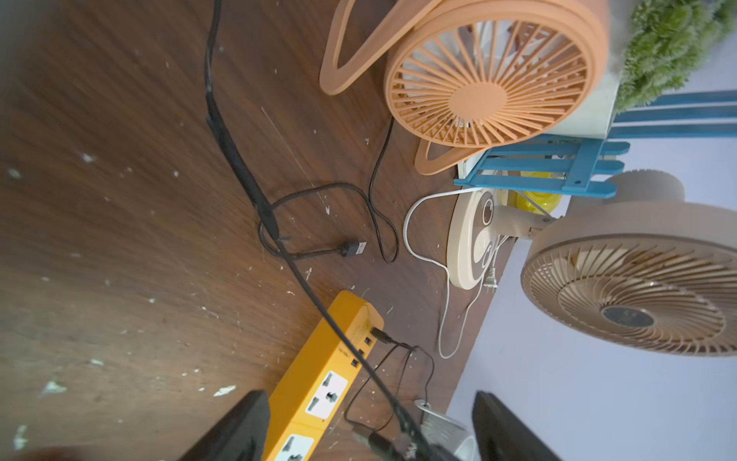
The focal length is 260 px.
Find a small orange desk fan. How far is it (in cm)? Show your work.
Position in the image: (495, 66)
Endpoints: (321, 87), (594, 87)
Size in pixels = 594 − 321 = 273 px
Actual size ≈ 16.5 cm
Depth = focal length × actual size ÷ size in pixels = 260 × 16.5 ÷ 273 = 15.7 cm
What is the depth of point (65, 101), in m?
0.104
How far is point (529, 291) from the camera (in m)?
0.396
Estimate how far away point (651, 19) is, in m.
0.188
